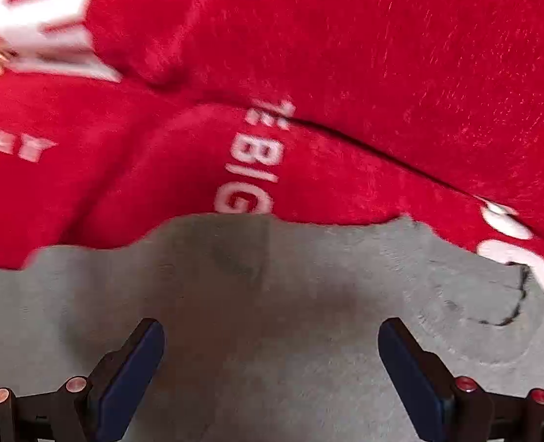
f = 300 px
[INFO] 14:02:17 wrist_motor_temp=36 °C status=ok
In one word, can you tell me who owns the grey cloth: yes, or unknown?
Unknown

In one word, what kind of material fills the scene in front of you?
Fabric

depth of pixel (238, 90)
Answer in inches. Reply in plain English.
About 8.3 inches.

How far back from pixel (168, 345) is pixel (293, 233) along the optical axis (inches)? Reply in plain English.
Something like 1.7 inches.

depth of the grey garment @ (277, 371)
Answer in inches. Reply in plain English.
Close to 4.8 inches.

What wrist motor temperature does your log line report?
The log reports a wrist motor temperature of 36 °C.

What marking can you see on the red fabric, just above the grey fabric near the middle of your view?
White printed letters

